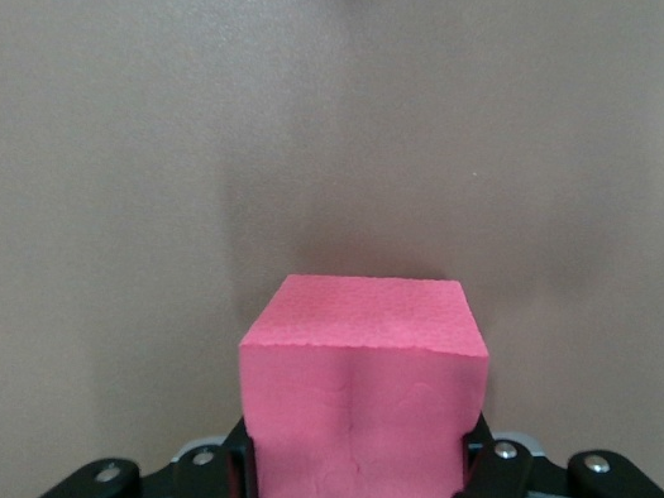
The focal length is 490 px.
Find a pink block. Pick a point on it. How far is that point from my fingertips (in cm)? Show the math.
Where the fingertips would meet: at (366, 405), depth ≈ 16.4 cm
Pink block: at (363, 369), depth ≈ 11.5 cm
Ahead = object depth − fingertip depth = 11.5 − 16.4 = -4.9 cm
Right of the fingertips ≈ 0.2 cm
Down from the fingertips ≈ -2.6 cm
Total distance = √(ahead² + right² + down²) = √((-4.9)² + 0.2² + (-2.6)²) = 5.6 cm
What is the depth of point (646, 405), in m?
0.192
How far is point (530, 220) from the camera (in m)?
0.175
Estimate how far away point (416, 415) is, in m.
0.118
